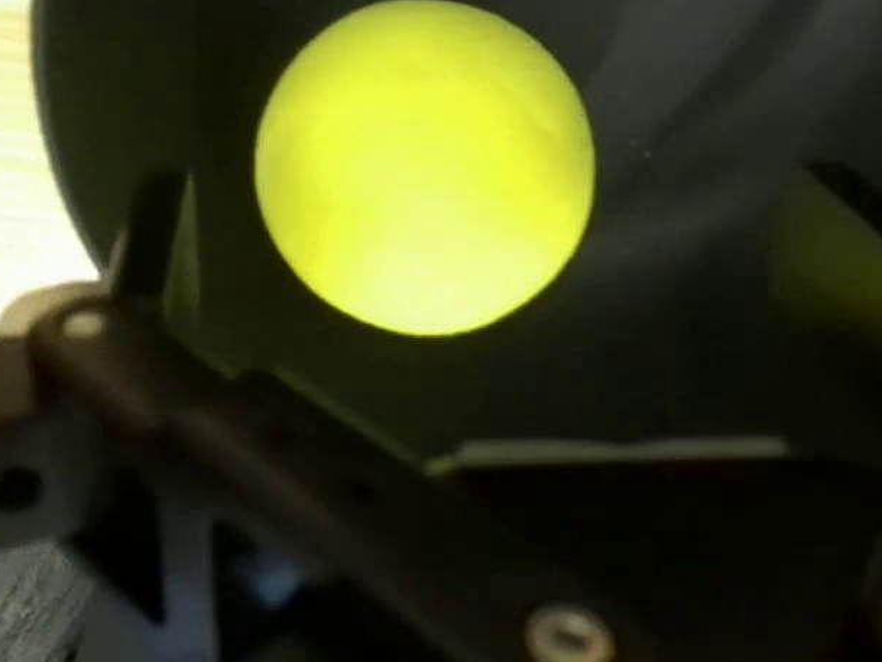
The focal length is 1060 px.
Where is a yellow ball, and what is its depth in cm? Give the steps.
Location: (421, 130)
Edge pixels: (305, 47), (544, 286)
Span in pixels = sqrt((544 - 305)^2 + (286 - 47)^2) = 338 px
Physical span ≈ 5.3 cm
Distance from the camera = focal length * physical span / span in pixels = 1060 * 5.3 / 338 = 16.6 cm
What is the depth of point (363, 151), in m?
0.155
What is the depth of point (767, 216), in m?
0.201
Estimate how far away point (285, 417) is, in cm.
9.1
